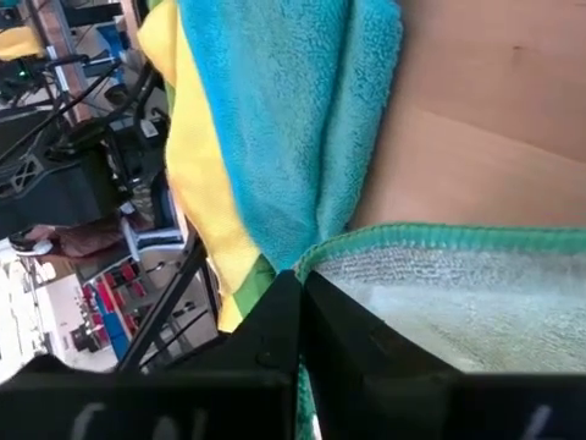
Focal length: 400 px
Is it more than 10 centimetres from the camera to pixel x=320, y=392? Nope.
